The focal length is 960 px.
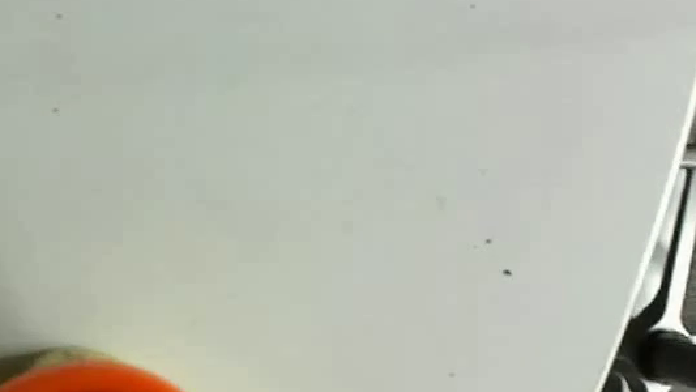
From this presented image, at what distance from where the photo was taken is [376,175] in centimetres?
21.3

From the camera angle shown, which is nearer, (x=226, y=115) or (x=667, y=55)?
(x=226, y=115)

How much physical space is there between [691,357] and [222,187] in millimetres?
1108

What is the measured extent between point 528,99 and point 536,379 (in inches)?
2.50

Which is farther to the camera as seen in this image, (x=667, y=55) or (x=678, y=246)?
(x=678, y=246)

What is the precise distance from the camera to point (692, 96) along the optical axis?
23.7cm

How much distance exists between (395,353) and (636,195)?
67 millimetres

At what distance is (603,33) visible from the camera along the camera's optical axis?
22.9 centimetres

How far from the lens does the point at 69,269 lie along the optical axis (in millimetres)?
192

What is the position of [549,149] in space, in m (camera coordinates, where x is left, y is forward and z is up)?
(-0.044, 0.226, 0.010)

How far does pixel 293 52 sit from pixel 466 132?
0.141 feet

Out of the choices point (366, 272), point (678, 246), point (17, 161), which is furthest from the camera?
point (678, 246)

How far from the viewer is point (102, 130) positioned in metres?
0.19

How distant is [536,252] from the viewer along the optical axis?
0.23m

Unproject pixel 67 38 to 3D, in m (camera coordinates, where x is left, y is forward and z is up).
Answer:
(0.057, 0.191, 0.032)

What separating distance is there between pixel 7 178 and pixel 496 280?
0.11 metres

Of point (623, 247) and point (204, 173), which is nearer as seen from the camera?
point (204, 173)

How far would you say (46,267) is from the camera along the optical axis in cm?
19.0

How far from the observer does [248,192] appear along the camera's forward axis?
8.02 inches

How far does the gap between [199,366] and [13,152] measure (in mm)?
59

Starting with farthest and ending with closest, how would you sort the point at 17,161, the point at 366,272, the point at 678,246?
the point at 678,246 → the point at 366,272 → the point at 17,161

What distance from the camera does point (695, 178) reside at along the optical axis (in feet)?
4.33

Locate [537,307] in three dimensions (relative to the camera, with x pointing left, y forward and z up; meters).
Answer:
(-0.043, 0.226, -0.026)
